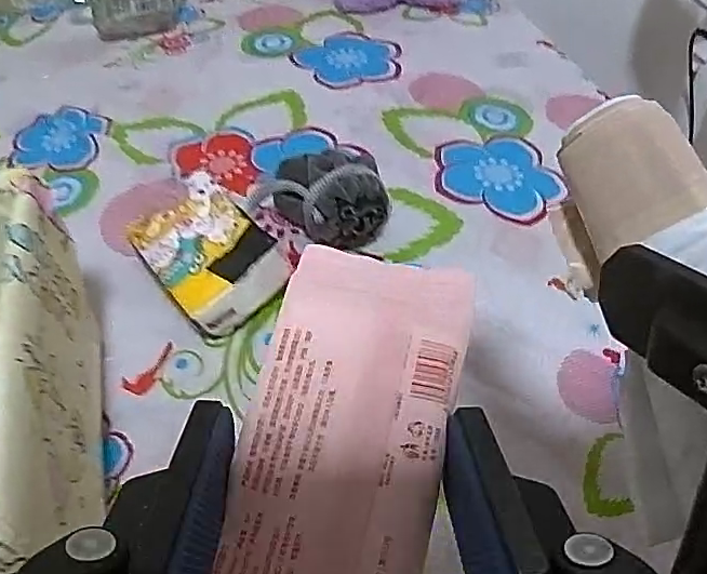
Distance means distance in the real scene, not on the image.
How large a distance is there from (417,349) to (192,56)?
1.425 ft

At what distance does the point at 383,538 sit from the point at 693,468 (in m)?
0.06

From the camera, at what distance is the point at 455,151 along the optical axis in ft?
1.30

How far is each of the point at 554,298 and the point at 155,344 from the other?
188 millimetres

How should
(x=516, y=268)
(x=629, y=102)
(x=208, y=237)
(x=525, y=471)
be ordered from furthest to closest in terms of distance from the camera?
(x=516, y=268), (x=208, y=237), (x=525, y=471), (x=629, y=102)

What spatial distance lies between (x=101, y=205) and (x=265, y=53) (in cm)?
20.4

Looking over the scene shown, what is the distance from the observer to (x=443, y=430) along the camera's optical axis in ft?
0.40

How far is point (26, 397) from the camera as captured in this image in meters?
0.16

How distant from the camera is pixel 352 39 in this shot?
0.51 m

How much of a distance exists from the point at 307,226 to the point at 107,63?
28.6 centimetres

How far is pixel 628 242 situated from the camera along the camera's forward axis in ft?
0.40

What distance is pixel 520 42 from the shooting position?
511 mm

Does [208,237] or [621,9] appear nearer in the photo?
[208,237]

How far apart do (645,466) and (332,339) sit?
7.2cm

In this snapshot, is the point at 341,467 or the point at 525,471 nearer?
the point at 341,467

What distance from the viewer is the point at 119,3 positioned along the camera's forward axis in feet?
1.62

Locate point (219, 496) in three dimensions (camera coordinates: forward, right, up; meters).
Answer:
(0.107, -0.022, -0.036)

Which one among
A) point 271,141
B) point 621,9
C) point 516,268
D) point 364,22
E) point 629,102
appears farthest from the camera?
point 621,9

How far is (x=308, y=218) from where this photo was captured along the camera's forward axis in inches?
12.63

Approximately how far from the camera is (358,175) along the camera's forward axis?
316mm

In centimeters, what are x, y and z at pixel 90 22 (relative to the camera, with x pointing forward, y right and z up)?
(55.8, -24.9, 24.9)

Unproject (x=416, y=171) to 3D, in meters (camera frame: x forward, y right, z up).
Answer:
(0.380, 0.037, 0.067)
